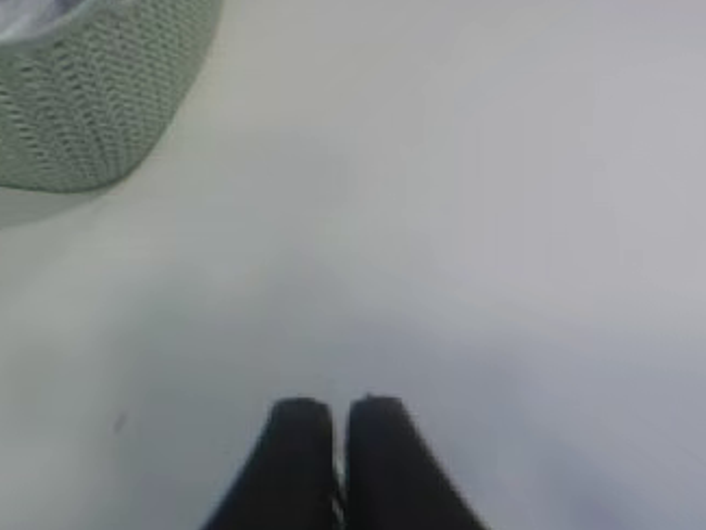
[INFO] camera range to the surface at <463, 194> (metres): 0.392
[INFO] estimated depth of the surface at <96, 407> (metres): 0.358
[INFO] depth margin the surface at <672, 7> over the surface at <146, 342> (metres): 0.065
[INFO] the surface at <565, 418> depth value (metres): 0.338
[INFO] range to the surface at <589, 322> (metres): 0.356
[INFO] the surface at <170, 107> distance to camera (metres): 0.416
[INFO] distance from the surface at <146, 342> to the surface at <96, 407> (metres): 0.028
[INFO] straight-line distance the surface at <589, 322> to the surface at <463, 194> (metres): 0.068
